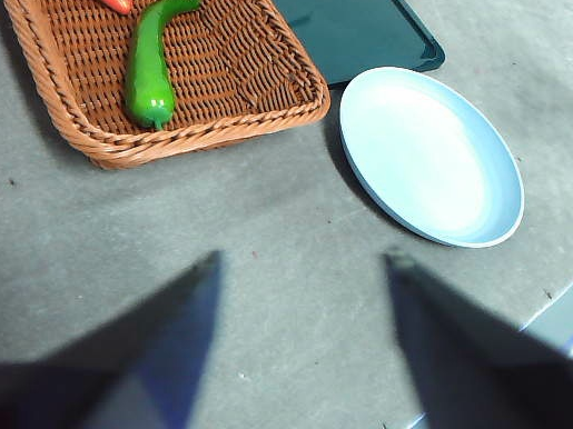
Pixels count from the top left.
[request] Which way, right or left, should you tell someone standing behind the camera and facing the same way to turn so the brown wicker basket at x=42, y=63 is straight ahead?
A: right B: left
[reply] B
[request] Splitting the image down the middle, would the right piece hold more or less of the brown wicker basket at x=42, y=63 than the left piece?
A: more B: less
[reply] B
